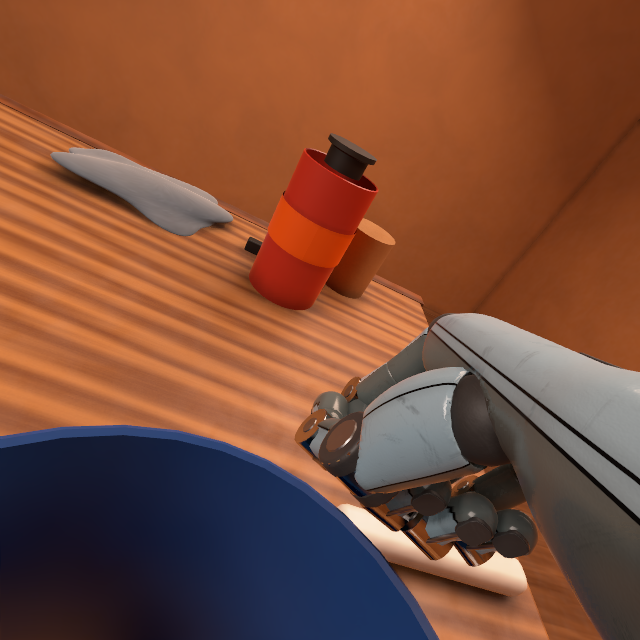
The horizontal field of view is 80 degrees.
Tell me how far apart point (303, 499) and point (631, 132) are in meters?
3.087

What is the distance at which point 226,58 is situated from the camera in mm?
2149

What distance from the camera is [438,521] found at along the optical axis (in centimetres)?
13.7

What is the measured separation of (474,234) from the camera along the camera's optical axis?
8.762ft

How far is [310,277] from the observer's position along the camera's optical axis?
0.596m

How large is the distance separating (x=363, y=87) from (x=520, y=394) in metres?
2.535

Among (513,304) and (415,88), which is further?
(513,304)

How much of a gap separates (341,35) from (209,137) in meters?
0.953

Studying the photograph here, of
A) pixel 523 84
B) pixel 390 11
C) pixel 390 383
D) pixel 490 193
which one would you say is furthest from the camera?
pixel 490 193

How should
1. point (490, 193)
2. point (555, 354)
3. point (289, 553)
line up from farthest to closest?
point (490, 193)
point (289, 553)
point (555, 354)

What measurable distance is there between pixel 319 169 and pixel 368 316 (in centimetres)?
31.4

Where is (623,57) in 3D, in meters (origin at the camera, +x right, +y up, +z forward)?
(1.673, 1.447, 2.102)

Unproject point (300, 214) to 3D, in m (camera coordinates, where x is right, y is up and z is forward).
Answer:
(-0.028, 0.150, 0.542)

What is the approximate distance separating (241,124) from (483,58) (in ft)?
4.687

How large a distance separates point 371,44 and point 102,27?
1476 millimetres

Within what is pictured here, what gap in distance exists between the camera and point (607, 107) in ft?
7.326

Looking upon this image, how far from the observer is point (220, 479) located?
0.361ft

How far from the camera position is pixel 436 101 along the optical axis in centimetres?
223.8

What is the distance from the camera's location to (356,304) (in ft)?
2.477

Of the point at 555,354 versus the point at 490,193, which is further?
the point at 490,193

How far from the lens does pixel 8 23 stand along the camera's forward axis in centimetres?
208.7

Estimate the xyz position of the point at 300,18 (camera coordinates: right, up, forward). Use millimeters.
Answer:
(-105, 1617, 2044)

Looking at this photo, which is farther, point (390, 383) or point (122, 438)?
point (390, 383)
